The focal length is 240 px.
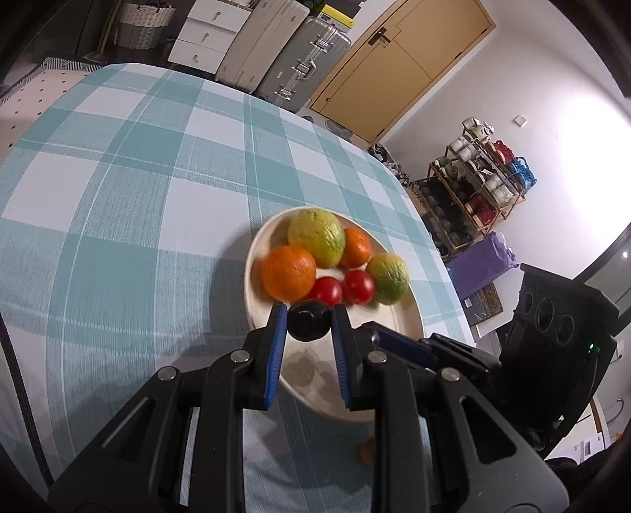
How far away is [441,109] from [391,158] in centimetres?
104.0

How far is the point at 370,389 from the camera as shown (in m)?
0.068

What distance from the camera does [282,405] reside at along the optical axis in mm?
169

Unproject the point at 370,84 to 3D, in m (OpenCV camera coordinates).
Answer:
(0.756, -2.011, 2.435)

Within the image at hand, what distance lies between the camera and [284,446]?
0.147 metres

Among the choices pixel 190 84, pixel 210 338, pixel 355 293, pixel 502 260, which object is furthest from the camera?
pixel 502 260

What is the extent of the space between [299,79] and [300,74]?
0.145 ft

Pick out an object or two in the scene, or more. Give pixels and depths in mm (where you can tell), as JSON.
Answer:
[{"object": "small brown fruit", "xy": [368, 457]}, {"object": "shelf rack", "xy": [481, 185], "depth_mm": 1611}, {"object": "table", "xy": [118, 189], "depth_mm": 177}, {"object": "cream plate", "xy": [315, 376], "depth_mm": 195}, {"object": "dark plum", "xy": [308, 325], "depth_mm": 124}]

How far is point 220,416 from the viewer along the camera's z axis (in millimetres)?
53

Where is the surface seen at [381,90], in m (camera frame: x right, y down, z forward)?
(0.916, -2.000, 2.523)

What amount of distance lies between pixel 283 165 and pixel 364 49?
9.086 feet

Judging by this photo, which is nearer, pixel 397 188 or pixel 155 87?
pixel 155 87

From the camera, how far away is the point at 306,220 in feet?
0.769

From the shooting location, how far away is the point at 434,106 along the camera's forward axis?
2587 millimetres

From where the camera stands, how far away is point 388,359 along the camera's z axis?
7.6 cm

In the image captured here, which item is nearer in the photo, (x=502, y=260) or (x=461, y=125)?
(x=502, y=260)

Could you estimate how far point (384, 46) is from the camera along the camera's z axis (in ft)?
6.530

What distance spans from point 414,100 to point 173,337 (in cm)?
361.5
